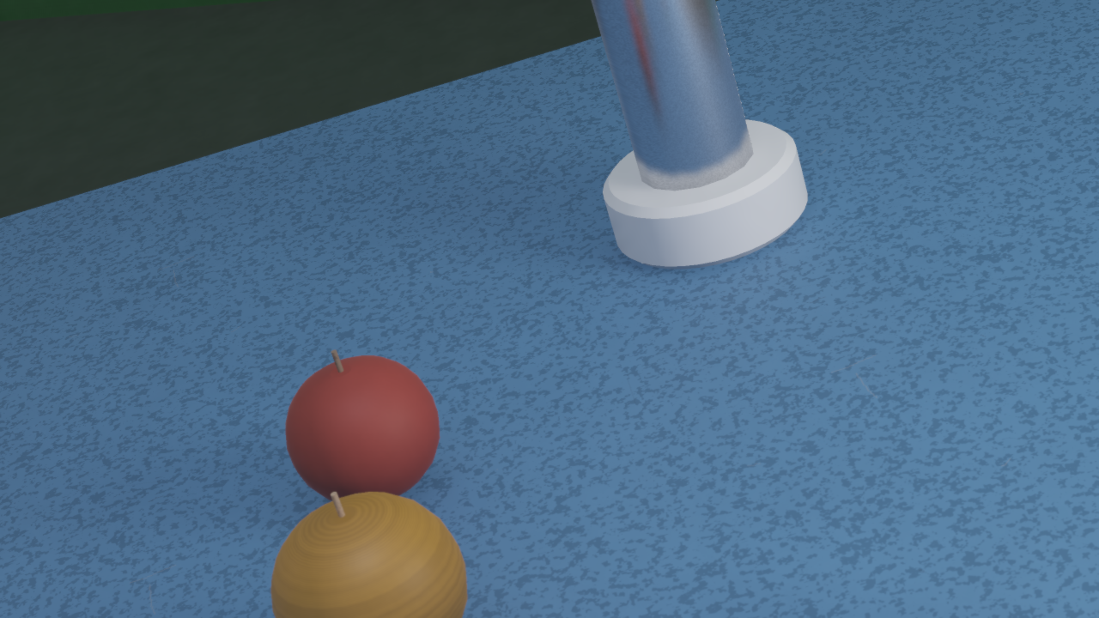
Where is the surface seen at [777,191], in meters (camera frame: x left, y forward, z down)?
(-0.111, 1.087, -0.057)

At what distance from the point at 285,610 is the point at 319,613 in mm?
18

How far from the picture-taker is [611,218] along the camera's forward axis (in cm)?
111.6

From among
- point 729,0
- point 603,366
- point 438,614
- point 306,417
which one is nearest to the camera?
point 438,614

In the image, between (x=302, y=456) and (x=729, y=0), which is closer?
(x=302, y=456)

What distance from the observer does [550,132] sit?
128.8 centimetres

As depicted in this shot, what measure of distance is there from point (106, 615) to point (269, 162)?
0.457m

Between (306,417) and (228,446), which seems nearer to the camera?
(306,417)

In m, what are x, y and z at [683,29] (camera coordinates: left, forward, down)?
(-0.063, 1.055, -0.132)

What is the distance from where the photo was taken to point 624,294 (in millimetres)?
1092

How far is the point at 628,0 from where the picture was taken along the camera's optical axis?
1.048 meters

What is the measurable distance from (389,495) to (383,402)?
96 millimetres

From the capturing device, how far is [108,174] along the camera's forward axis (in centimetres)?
318.5

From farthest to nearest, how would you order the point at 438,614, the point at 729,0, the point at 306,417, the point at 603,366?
the point at 729,0 > the point at 603,366 > the point at 306,417 > the point at 438,614

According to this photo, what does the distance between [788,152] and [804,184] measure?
2.6 cm

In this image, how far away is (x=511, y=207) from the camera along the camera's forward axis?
3.984 ft

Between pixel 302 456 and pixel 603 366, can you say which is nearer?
pixel 302 456

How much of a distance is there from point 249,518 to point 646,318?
21.1cm

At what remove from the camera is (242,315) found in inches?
46.77

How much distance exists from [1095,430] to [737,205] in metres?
0.248

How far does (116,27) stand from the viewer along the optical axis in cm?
377.0

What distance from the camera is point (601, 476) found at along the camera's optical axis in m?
0.955

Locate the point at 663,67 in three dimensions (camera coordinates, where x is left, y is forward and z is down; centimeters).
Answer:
(-5.4, 106.2, -11.5)
